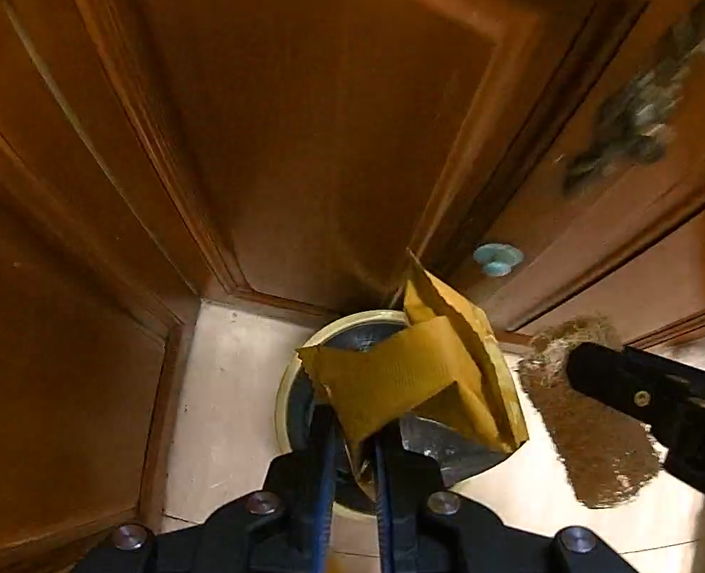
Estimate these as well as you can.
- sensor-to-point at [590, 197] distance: 10.2 inches
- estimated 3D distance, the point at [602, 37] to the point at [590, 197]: 5.4 inches
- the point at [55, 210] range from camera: 10.9 inches
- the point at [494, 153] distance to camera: 9.5 inches
